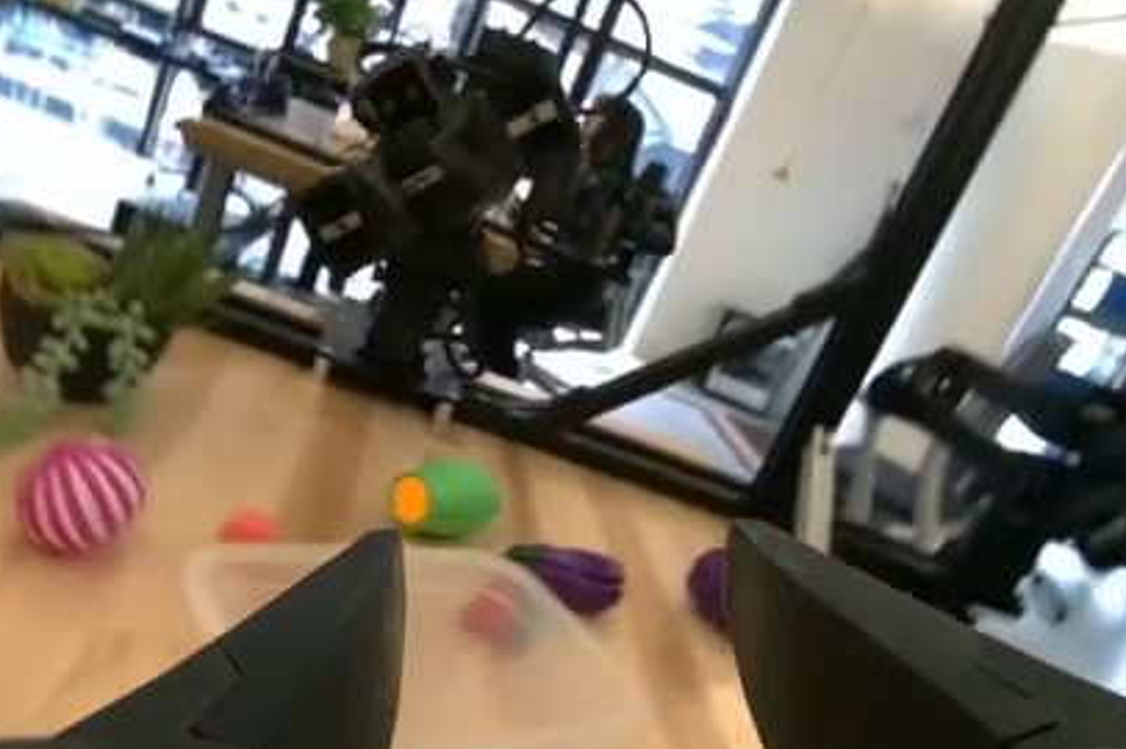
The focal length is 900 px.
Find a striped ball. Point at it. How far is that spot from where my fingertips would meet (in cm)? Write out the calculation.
Where the fingertips would meet: at (560, 566), depth ~ 11.0 cm
Striped ball: at (84, 486), depth ~ 38.4 cm
Forward = object depth - fingertip depth = 38.4 - 11.0 = 27.4 cm
Right of the fingertips ~ -17.8 cm
Down from the fingertips ~ 1.4 cm
Total distance = sqrt(forward**2 + right**2 + down**2) = sqrt(27.4**2 + (-17.8)**2 + 1.4**2) = 32.7 cm
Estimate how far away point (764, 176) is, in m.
4.61
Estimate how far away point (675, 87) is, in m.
4.52
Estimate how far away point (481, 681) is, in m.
0.43
